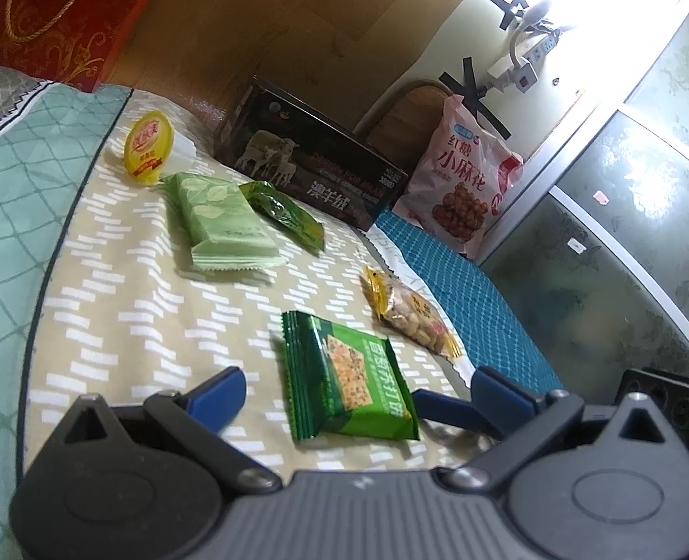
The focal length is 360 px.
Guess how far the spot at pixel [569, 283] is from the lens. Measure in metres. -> Depth: 0.601m.
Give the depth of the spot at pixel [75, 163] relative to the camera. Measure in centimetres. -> 16.6cm.
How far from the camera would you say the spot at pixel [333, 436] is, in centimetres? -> Approximately 15.8cm.
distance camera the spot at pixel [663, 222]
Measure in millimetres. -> 460mm.
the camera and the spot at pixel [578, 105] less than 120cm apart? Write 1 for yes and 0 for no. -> 1
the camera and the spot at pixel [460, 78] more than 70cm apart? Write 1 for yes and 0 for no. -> 0
